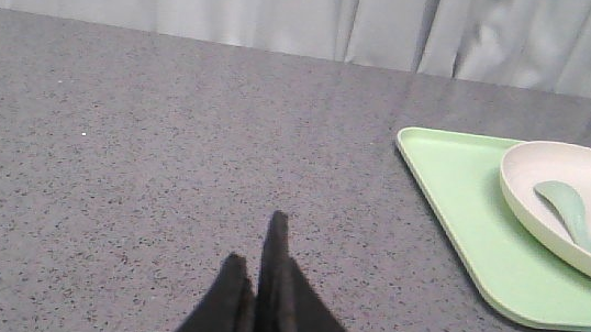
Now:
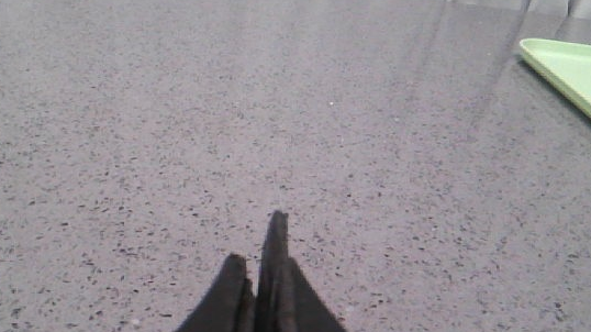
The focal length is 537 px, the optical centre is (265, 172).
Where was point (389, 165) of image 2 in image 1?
hidden
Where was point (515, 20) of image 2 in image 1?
[405, 81]
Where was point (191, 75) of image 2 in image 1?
[80, 198]
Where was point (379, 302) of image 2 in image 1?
out of view
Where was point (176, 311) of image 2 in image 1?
out of view
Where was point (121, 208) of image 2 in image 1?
out of view
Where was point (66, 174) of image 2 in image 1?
out of view
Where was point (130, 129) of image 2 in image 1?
[9, 290]
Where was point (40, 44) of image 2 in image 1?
out of view
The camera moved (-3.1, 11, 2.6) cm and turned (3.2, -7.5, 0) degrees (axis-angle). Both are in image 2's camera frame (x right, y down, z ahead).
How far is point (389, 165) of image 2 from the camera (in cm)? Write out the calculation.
Same point in image 1: hidden, so can't triangulate
Estimated depth ≈ 29.7 cm
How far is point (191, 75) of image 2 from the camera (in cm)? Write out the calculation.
Same point in image 1: (80, 198)
Lens distortion: small
Corrected for the turn = (80, 198) rotated by (-3.2, 7.5, 0) degrees = (155, 227)
Shift in y = 227 - 75 = 152 px
Pixels from centre = 227 - 172 = 55 px
Depth = (focal length · move down - pixels from centre · move ahead) / shift = (537 · 11 - 55 · 2.6) / 152 = (5907 - 143) / 152 = 5764 / 152 = 37.9 cm
